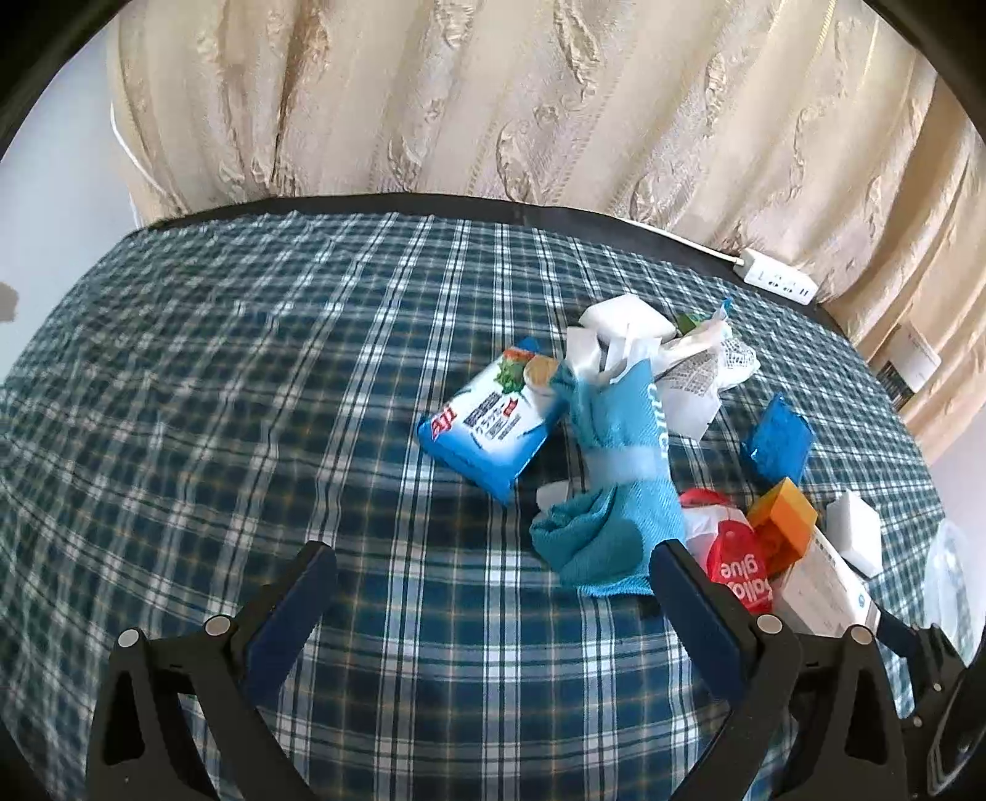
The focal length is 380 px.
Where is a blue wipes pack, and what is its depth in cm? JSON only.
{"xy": [487, 426], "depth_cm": 16.5}
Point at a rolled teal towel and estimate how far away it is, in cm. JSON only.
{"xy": [623, 487], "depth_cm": 13.0}
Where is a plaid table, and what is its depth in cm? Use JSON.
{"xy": [247, 395], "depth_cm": 17.6}
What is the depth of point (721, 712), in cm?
11.4
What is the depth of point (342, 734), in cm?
9.6
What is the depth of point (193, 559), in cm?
12.0
